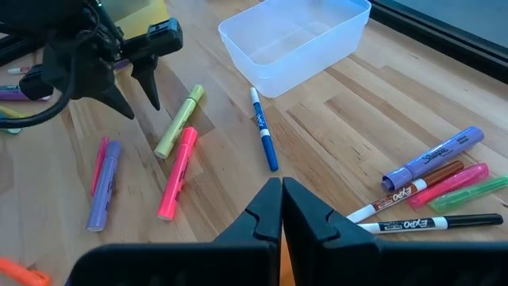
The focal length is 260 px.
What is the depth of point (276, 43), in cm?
42.6
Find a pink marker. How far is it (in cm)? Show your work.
Pixel: (473, 175)
Endpoints: (410, 206), (487, 167)
Size in the image = sqrt((487 - 410)^2 + (206 - 167)^2) = 86 px
Physical size ≈ 8.7 cm
Distance from the camera = focal length * physical size / size in the image = 260 * 8.7 / 86 = 26.3 cm
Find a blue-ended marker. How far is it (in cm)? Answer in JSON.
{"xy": [259, 116], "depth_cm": 33.6}
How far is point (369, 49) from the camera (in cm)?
38.7
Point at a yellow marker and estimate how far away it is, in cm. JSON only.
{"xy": [167, 143], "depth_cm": 32.9}
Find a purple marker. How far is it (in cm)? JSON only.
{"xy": [447, 150], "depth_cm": 26.7}
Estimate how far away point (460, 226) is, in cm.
23.5
